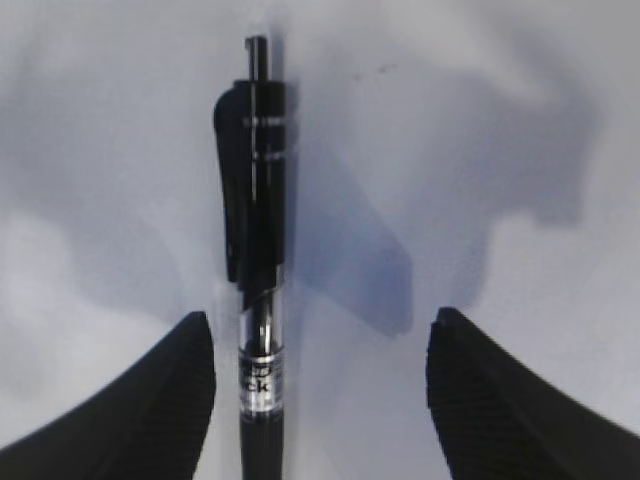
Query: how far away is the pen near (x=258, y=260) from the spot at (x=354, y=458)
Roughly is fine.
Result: 3 inches.
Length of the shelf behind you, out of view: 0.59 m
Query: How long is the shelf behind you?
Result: The shelf behind me is 0.59 m long.
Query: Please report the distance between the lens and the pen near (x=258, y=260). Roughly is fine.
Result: 5 inches.
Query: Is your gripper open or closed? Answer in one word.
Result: Open
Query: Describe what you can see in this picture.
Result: A black pen with a clear section lies on a pale surface with soft shadows, and two dark gripper fingers reach in from the bottom of the view.
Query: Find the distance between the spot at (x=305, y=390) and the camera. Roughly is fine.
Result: 5 inches.
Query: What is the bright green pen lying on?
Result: The pen is actually black and clear rather than green, and it is lying on a pale, whitish surface.
